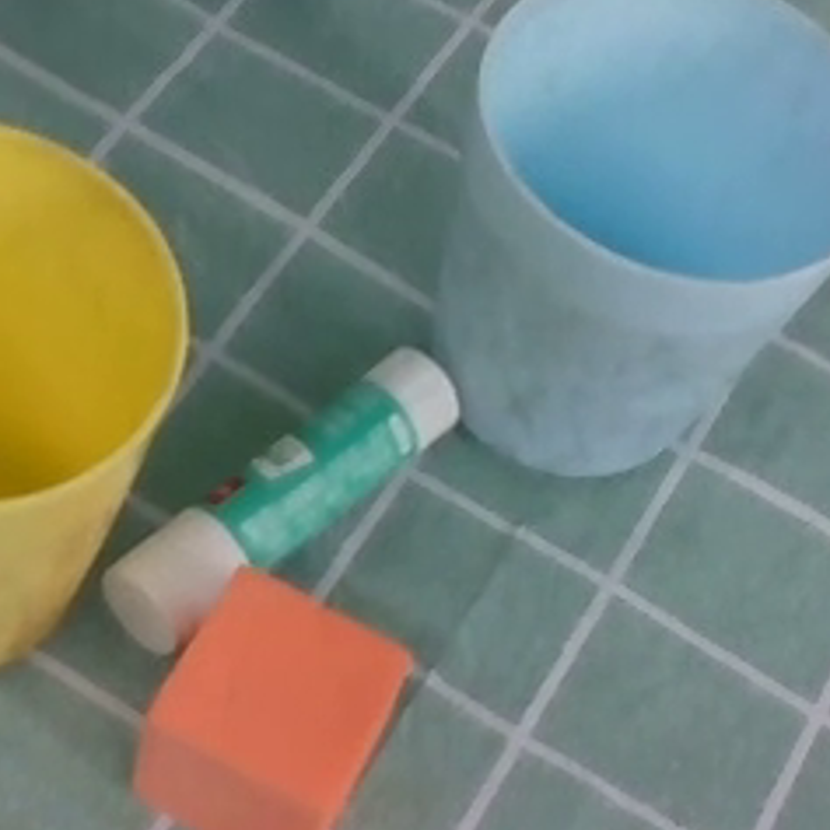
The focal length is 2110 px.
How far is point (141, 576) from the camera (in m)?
0.402
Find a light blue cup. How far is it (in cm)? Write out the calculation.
Location: (674, 155)
Edges: (460, 384), (790, 7)
Apparent size = √((790 − 460)² + (384 − 7)²) = 501 px
True size ≈ 9.8 cm
Distance from the camera = focal length × true size / apparent size = 2110 × 9.8 / 501 = 41.3 cm
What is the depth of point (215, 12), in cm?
50.9
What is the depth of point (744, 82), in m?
0.426
